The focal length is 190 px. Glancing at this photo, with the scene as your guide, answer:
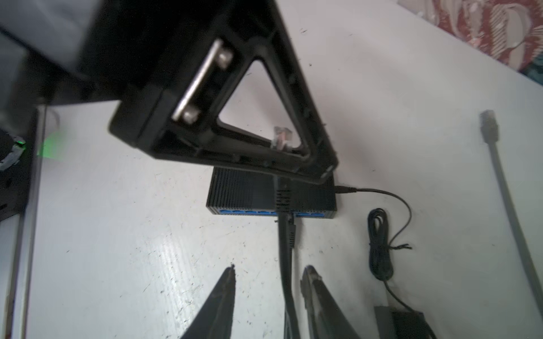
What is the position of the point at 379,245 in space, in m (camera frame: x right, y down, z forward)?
(0.108, 0.073, 0.189)

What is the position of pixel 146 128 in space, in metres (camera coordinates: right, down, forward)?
(-0.039, -0.011, 0.061)

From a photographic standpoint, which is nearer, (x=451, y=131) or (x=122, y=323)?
(x=122, y=323)

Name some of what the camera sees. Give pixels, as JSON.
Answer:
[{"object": "black plug", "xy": [289, 223]}]

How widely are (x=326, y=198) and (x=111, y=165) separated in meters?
0.30

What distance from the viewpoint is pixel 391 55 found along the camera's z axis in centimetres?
33.6

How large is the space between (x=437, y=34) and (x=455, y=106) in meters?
0.17

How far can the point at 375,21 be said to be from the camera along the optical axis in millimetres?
385

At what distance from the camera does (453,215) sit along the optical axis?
0.689 ft

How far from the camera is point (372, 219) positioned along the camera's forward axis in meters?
0.20

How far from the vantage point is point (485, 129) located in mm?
251

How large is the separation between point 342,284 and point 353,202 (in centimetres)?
8.2

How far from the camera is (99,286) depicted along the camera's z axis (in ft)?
0.67

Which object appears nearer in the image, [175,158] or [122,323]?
[175,158]

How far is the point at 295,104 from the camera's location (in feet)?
0.25

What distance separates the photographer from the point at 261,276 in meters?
0.20

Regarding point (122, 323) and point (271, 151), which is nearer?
point (271, 151)

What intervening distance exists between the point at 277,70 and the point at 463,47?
1.498ft
